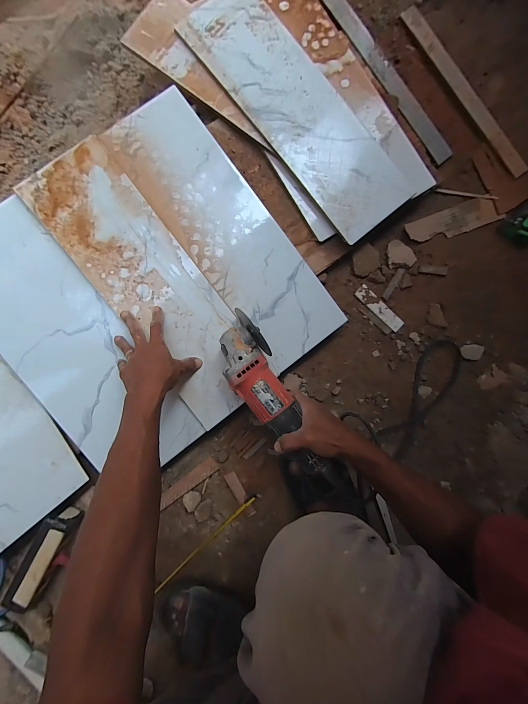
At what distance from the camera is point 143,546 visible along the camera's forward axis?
27.6 centimetres

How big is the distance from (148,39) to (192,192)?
310 millimetres

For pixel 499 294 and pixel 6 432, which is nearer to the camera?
pixel 6 432

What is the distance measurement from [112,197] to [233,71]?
320 millimetres

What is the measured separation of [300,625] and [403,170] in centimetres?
66.3

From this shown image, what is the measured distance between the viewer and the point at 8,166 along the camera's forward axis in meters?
0.633

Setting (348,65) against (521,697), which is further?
(348,65)

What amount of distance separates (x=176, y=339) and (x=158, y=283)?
97 millimetres

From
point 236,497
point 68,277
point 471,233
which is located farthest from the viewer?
point 471,233

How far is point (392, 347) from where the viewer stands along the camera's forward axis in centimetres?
58.1

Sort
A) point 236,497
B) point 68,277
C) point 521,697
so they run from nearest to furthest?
point 521,697, point 68,277, point 236,497

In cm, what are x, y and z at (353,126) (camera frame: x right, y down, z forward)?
(16.2, -41.0, 54.2)

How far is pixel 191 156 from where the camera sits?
51.2cm

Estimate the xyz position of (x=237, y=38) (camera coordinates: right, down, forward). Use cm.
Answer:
(-4.7, -56.2, 53.5)

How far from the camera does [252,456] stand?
1.824 feet

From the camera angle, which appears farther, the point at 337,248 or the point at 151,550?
the point at 337,248

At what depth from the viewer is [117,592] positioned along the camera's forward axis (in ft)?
0.792

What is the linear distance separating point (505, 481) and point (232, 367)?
587mm

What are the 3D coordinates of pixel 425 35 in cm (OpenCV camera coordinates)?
(32.1, -63.0, 59.4)

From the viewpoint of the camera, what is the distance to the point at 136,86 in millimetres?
625

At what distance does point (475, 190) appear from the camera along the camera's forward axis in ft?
2.002

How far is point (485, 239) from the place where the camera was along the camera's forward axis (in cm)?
60.2

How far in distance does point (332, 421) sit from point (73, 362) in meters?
0.431
